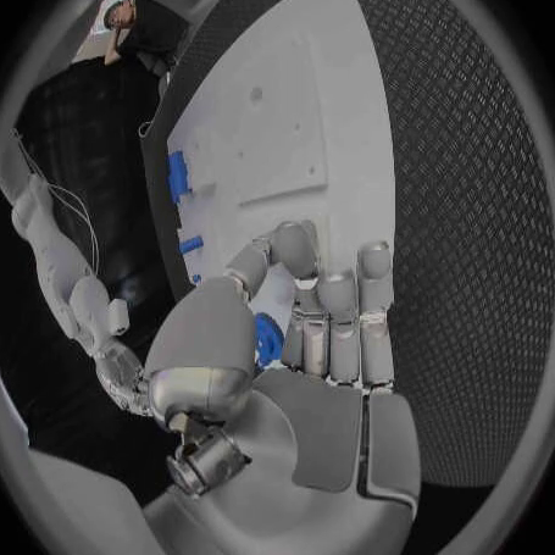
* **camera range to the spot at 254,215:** 0.175 metres.
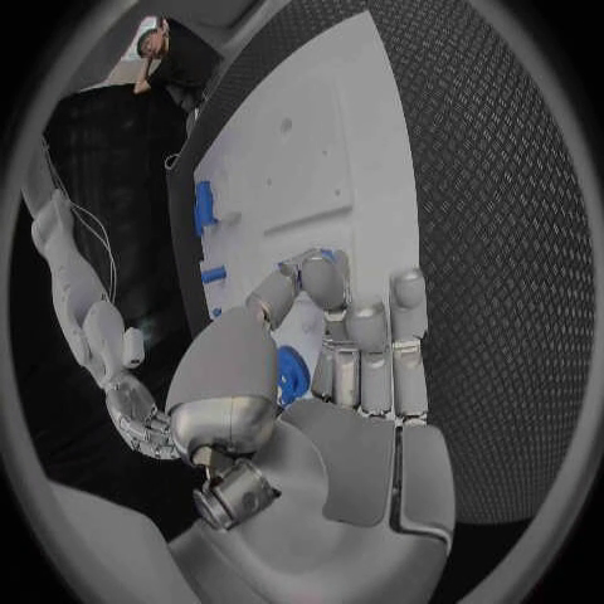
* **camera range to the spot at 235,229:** 0.229 metres.
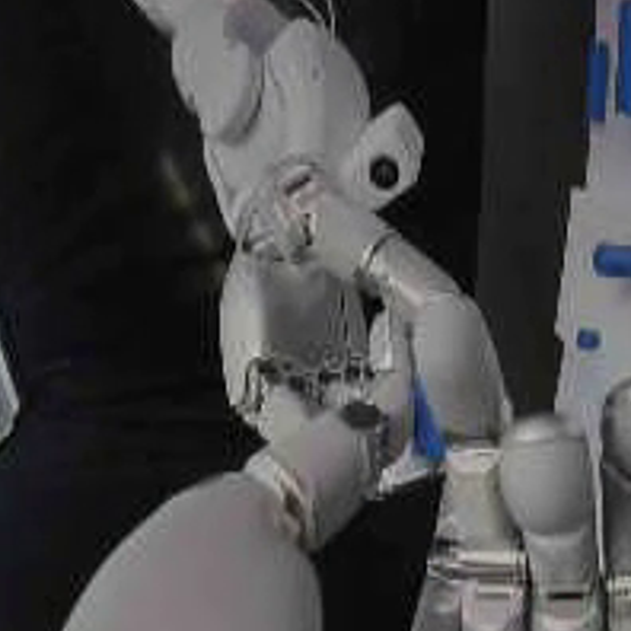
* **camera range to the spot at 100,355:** 1.045 metres.
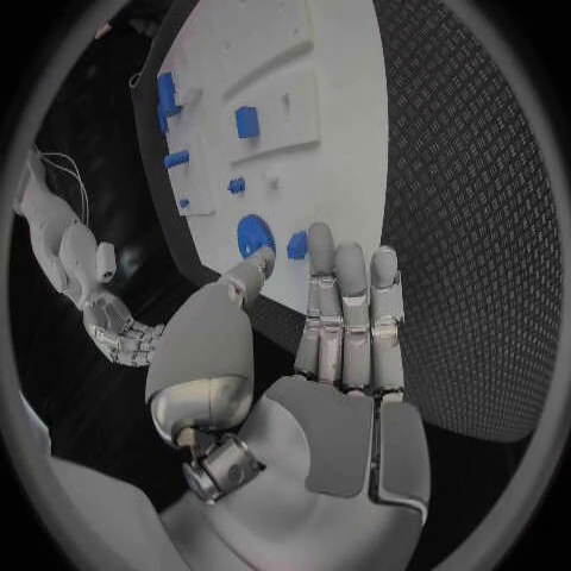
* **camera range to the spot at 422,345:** 0.131 metres.
